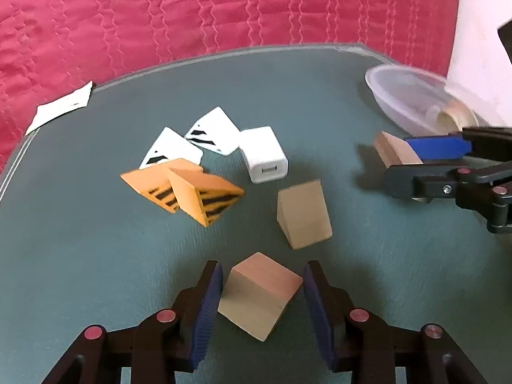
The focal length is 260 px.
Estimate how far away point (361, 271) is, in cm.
15.0
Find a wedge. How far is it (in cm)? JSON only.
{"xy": [396, 154], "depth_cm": 14.6}
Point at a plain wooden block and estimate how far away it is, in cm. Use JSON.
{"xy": [259, 297], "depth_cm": 10.5}
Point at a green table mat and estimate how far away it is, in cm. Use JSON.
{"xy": [97, 282], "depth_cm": 14.3}
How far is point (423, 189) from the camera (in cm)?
11.2
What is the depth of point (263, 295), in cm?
10.4
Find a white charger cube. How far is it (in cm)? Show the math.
Pixel: (264, 154)
Opposite edges: (245, 160), (281, 147)
Span in pixels = √((281 - 245)² + (160 - 147)²) = 38 px
Real span ≈ 3.0 cm
Distance from the camera = focal length × real span / span in pixels = 260 × 3.0 / 38 = 20.5 cm
